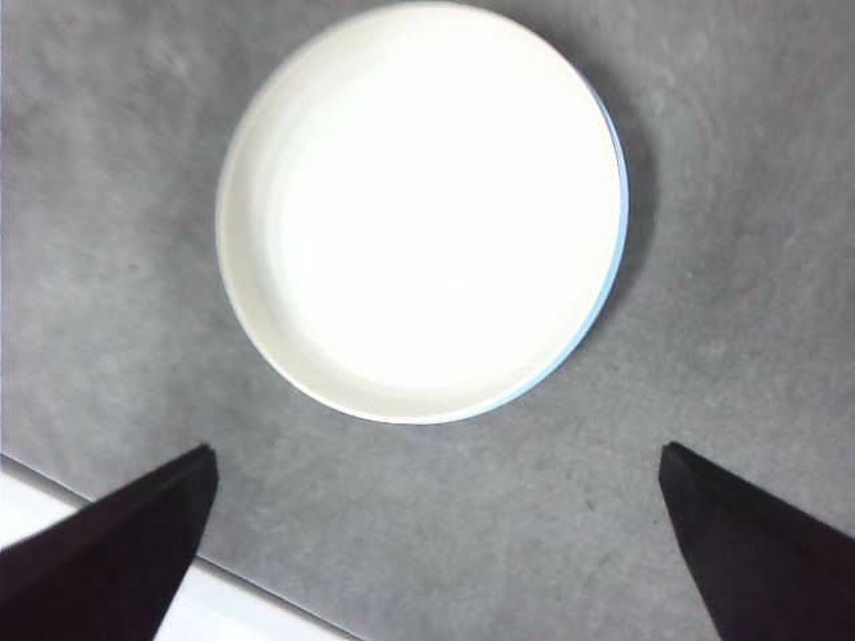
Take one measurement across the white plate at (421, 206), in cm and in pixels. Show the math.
Actual size ≈ 20.5 cm
Edges: (260, 351), (580, 78)
Size in the image = sqrt((580 - 260)^2 + (351 - 78)^2) = 421 px
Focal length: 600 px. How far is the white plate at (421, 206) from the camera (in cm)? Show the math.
Distance = focal length * actual size / size in the image = 600 * 20.5 / 421 = 29.2 cm
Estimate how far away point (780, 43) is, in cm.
26.6
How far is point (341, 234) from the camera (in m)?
0.327
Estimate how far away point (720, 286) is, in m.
0.268
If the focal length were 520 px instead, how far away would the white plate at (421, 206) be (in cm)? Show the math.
Distance = focal length * actual size / size in the image = 520 * 20.5 / 421 = 25.3 cm
